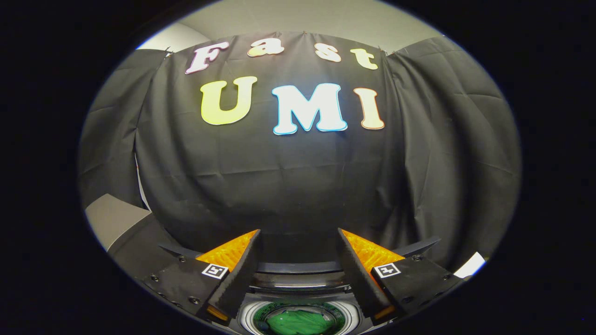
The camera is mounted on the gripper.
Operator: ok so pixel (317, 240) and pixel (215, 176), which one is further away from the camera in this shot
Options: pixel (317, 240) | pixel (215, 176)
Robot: pixel (317, 240)
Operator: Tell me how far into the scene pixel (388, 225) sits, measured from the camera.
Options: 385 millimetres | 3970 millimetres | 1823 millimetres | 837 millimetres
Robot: 837 millimetres
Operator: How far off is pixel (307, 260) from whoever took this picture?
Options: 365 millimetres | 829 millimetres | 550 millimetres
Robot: 829 millimetres
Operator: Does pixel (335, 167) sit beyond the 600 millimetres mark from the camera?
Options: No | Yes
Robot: Yes
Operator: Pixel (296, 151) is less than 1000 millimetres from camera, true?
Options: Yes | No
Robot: Yes
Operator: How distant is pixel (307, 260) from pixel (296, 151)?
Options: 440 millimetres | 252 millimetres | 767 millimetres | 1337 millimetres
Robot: 767 millimetres
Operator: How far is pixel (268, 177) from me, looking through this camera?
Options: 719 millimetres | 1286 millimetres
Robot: 719 millimetres
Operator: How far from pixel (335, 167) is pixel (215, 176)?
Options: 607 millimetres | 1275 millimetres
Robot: 607 millimetres
